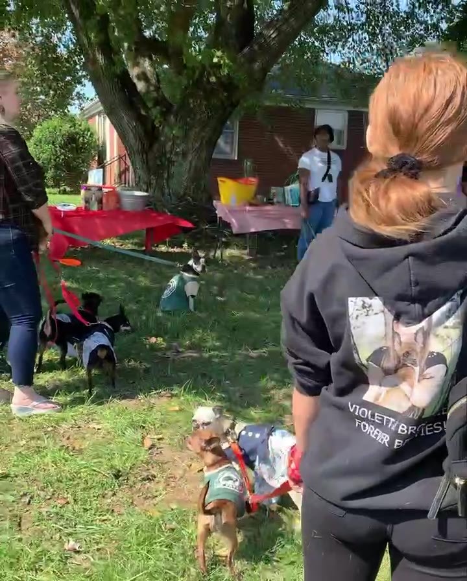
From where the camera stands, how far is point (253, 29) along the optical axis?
33.8 feet

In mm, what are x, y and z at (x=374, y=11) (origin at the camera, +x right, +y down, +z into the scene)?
(3037, -5998, 13719)

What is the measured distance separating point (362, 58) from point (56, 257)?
402 inches

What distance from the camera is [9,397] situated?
155 inches

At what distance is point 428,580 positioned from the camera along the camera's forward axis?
1231mm

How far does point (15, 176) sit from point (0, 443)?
1.44 metres

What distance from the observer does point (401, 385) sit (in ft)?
3.92

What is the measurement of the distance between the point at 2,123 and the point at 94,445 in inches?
69.9

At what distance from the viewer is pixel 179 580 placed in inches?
97.5

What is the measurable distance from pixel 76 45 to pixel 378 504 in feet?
43.0

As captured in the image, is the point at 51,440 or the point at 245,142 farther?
the point at 245,142

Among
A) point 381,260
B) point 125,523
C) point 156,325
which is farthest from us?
point 156,325

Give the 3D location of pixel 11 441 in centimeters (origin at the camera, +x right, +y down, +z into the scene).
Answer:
(-122, 83, 350)

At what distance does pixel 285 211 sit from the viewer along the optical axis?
29.5 feet

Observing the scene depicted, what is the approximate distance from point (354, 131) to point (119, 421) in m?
17.6

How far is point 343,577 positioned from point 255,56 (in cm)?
913

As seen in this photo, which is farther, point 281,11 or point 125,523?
point 281,11

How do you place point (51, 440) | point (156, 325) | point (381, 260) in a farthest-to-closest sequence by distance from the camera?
point (156, 325) > point (51, 440) > point (381, 260)

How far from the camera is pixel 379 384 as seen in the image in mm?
1207

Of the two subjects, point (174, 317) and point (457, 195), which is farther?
point (174, 317)

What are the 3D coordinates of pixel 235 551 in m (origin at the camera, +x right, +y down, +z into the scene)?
(0.01, 1.04, 2.54)

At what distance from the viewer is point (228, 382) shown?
441 centimetres

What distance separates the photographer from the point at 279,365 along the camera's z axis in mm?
4840
